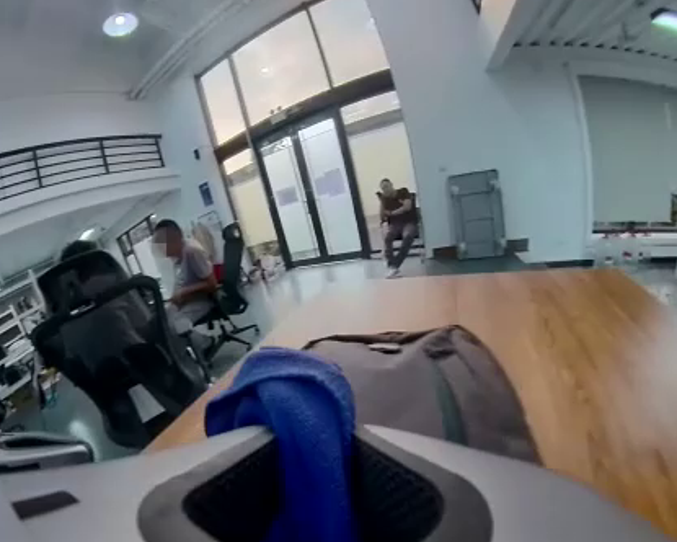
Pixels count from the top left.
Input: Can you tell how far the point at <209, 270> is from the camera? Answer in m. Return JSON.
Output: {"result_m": 1.76}
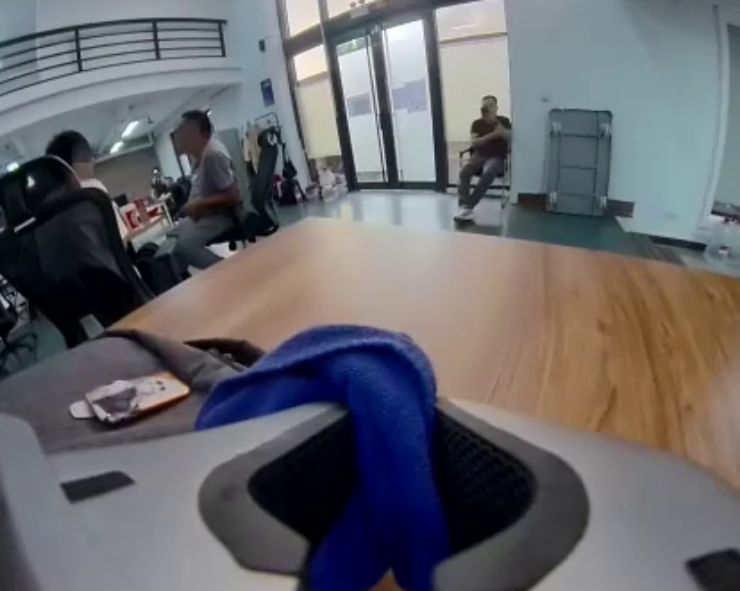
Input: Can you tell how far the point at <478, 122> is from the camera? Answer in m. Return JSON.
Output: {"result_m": 2.48}
